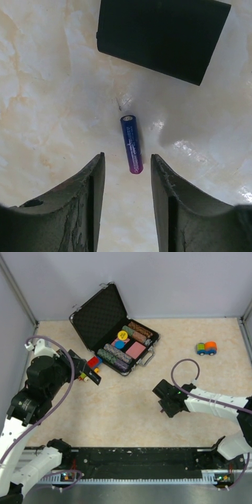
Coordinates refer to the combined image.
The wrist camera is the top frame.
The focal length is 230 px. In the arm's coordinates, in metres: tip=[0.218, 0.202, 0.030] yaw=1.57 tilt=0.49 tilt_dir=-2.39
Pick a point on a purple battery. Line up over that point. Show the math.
Purple battery: pixel (132, 143)
Spot straight below the gripper: (133, 150)
Gap right in the picture ≈ -0.001 m
Gap up in the picture ≈ 0.006 m
Picture right, in the arm's axes = (cos(yaw), sin(yaw)) = (cos(1.57), sin(1.57)) = (0.001, 1.000)
Picture up, in the arm's axes = (-sin(yaw), cos(yaw)) = (-1.000, 0.001)
Move = gap right × picture right + gap up × picture up = -0.001 × (0.001, 1.000) + 0.006 × (-1.000, 0.001) = (-0.006, -0.001) m
Goal = tip + move = (0.218, 0.202) + (-0.006, -0.001) = (0.212, 0.201) m
Length of the move = √((-0.006)² + (-0.001)²) = 0.006 m
Already lined up (within 0.02 m)? 0.006 < 0.02, so yes
